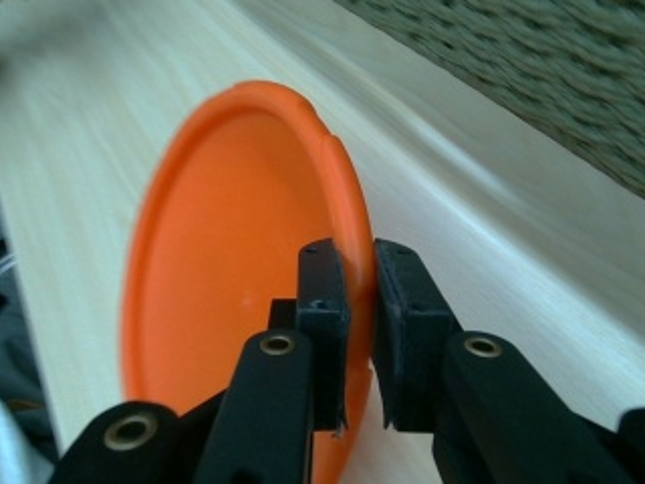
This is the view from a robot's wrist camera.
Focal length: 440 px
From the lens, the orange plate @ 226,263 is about 7.1 inches away.
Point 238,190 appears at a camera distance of 7.3 inches.
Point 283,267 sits 6.6 inches from the camera.
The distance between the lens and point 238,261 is 7.0 inches.
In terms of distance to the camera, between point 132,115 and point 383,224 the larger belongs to point 132,115.
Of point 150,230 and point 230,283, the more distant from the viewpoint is point 150,230.
